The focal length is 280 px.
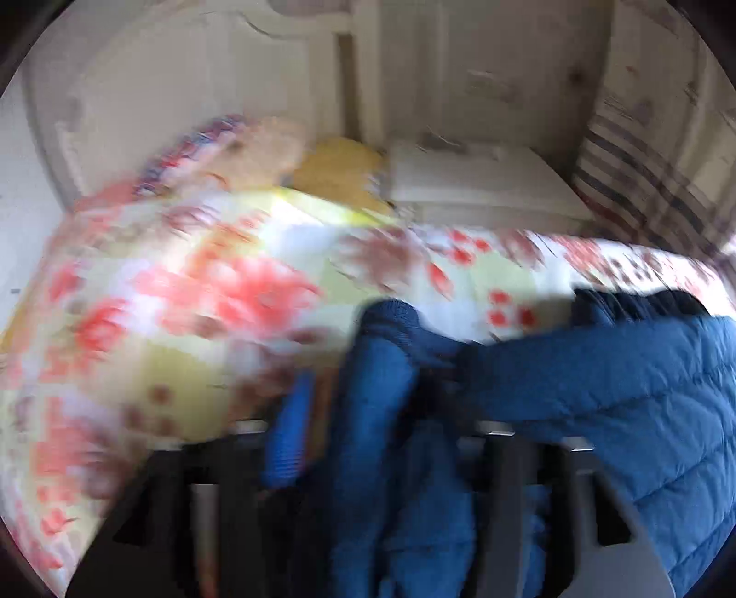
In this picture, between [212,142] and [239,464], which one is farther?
[212,142]

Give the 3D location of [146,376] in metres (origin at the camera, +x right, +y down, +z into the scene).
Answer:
(-0.137, 0.044, 0.131)

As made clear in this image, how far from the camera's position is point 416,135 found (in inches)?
29.96

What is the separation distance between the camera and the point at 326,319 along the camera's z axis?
0.609 ft

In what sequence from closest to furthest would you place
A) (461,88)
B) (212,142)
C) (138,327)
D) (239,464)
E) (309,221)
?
(239,464) → (138,327) → (309,221) → (212,142) → (461,88)

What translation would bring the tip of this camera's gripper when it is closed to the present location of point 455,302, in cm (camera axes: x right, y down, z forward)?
(5.8, -3.5, 5.8)

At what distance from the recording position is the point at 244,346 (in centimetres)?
17.1

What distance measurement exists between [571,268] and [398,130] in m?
0.756

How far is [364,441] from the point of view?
3.52 inches

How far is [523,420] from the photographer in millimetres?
98

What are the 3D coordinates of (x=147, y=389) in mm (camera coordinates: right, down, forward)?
(-134, 52, 127)

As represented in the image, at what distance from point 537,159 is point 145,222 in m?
0.971

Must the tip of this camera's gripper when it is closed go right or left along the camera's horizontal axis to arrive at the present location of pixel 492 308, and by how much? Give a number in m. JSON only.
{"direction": "right", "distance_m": 0.085}

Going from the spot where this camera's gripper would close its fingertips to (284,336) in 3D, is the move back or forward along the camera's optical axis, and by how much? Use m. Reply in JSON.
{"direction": "forward", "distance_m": 0.047}

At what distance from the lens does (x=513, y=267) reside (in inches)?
8.16

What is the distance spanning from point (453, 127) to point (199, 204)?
807 mm

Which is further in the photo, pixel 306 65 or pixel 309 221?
pixel 306 65

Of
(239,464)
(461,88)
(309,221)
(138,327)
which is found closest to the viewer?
(239,464)

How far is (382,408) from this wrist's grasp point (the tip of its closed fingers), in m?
0.034

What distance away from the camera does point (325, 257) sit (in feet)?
0.723

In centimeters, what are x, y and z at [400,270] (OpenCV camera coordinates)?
(2.3, -2.4, 20.9)

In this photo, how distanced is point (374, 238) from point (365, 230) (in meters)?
0.015

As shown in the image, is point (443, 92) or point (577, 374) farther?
point (443, 92)

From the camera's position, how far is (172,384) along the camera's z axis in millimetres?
138

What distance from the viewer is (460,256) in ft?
0.707

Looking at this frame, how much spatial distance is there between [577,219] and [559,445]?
0.692 metres

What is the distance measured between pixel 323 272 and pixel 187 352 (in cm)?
11.3
